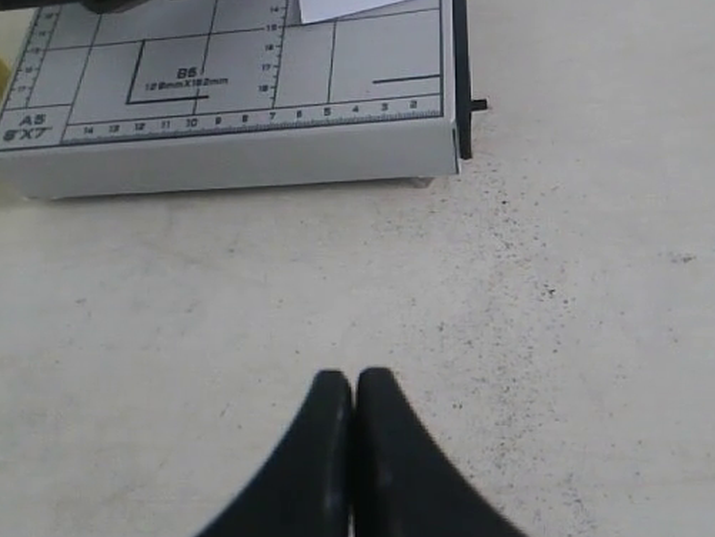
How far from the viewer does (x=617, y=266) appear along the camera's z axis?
0.778 feet

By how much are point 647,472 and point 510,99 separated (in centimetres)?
14.6

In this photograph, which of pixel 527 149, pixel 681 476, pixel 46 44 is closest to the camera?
pixel 681 476

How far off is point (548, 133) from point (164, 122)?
0.472 feet

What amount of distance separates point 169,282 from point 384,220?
8.5 cm

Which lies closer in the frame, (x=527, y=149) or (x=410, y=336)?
(x=410, y=336)

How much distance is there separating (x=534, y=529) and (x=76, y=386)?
0.162m

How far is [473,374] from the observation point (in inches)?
9.06

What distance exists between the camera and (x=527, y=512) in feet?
0.685

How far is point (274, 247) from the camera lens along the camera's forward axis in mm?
267

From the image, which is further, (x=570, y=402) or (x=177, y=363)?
(x=177, y=363)

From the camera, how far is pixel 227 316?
0.844ft

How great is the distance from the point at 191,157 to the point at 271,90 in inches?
1.51

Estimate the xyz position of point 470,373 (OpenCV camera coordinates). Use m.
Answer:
(0.037, 0.034, 0.231)

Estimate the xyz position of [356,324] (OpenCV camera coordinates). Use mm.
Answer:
(0, 20, 246)

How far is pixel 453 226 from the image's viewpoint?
0.256 m

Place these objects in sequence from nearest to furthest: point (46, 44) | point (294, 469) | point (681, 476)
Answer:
point (294, 469) → point (681, 476) → point (46, 44)

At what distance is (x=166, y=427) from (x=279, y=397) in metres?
0.040

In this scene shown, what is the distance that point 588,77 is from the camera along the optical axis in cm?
27.5

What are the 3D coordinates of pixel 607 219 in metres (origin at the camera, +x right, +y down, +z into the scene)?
(0.087, -0.017, 0.246)

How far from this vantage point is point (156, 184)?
0.276 metres

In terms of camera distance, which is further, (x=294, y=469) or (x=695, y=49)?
(x=695, y=49)

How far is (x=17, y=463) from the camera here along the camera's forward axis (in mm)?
247
